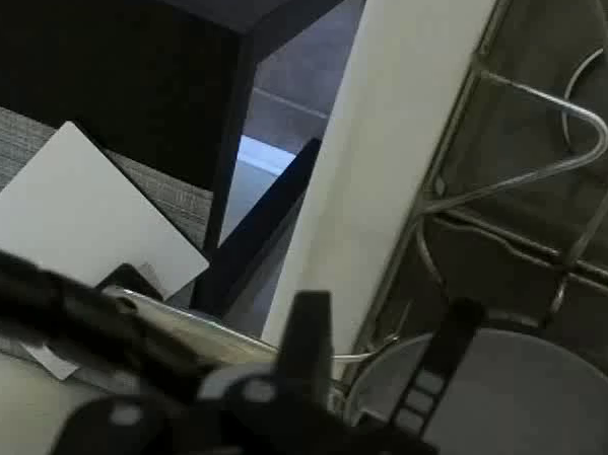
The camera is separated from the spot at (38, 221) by 81.3 centimetres.
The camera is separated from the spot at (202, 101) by 70.8 centimetres.
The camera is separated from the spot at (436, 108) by 46.4 centimetres.
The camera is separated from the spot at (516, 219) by 49.6 centimetres.
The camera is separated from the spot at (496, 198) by 49.3 centimetres.
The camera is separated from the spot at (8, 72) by 75.9 centimetres.
